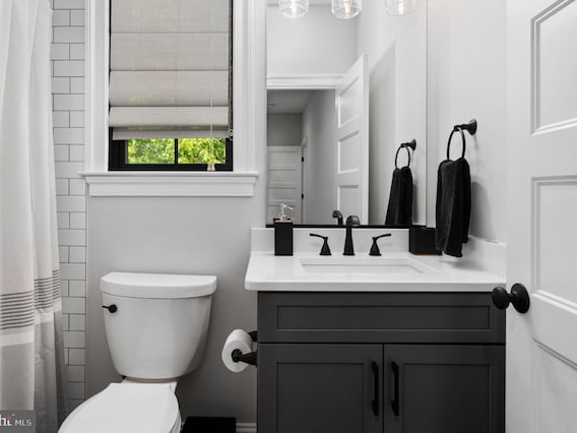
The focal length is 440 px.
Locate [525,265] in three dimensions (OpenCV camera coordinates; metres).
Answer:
(0.55, 0.11, 1.02)

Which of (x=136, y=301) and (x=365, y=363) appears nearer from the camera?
(x=365, y=363)

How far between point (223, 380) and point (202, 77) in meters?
1.35

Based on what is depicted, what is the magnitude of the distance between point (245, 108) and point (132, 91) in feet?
1.67

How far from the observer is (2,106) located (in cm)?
145

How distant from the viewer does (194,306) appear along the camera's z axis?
176cm

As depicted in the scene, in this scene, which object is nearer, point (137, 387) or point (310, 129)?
point (137, 387)

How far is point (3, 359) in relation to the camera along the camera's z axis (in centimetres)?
147

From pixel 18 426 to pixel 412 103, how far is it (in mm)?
1902

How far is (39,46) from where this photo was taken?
5.57 feet

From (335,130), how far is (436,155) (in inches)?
17.4

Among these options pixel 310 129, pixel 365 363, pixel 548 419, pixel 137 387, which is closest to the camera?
pixel 548 419

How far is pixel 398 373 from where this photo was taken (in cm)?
123

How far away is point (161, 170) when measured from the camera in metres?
2.06

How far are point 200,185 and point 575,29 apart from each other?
1466 millimetres

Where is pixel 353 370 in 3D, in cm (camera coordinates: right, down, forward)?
(18, 43, 123)

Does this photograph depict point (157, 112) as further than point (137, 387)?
Yes

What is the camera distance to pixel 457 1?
67.2 inches

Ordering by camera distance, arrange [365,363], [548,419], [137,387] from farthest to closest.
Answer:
1. [137,387]
2. [365,363]
3. [548,419]

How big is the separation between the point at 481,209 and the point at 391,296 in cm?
57

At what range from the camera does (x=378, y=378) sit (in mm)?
1220

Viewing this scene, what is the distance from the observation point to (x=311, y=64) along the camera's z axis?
6.22 ft

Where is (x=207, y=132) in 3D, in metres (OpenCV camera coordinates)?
(-0.36, -0.38, 2.00)
